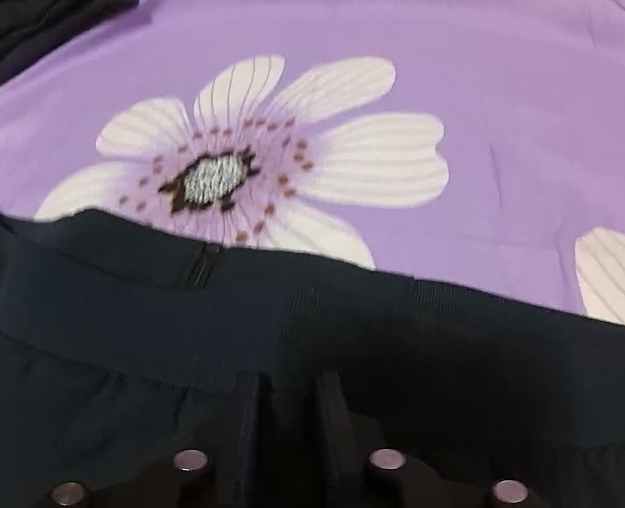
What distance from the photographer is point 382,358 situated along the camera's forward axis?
5.39 inches

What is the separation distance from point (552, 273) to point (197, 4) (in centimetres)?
41.5

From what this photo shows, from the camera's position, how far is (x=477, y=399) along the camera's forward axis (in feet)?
0.423

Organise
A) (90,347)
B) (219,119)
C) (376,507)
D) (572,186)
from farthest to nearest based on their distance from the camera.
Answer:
(219,119)
(572,186)
(90,347)
(376,507)

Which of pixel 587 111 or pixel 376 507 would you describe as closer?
pixel 376 507

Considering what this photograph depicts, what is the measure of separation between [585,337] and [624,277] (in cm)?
6.2

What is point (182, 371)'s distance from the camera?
0.147m

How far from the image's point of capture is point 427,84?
265 mm

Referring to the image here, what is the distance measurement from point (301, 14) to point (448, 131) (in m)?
0.208

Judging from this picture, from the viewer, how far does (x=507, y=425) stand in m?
0.125

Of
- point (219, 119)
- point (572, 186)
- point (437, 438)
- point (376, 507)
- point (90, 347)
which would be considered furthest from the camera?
point (219, 119)

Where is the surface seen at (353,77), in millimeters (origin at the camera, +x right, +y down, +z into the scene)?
(31, -129, 277)

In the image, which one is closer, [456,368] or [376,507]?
[376,507]

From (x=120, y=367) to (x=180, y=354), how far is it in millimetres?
29

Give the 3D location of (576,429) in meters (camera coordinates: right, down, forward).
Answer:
(0.103, 0.065, 0.121)

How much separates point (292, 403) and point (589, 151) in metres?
0.243

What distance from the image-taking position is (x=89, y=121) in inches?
11.73

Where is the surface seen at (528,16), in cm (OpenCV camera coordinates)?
(21.4, -23.4, 30.4)

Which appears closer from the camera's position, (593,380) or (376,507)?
(376,507)

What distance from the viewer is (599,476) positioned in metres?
0.109

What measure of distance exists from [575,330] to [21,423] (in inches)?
9.71

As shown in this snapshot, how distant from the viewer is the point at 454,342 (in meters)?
0.138

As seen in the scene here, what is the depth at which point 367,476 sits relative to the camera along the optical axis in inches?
2.88
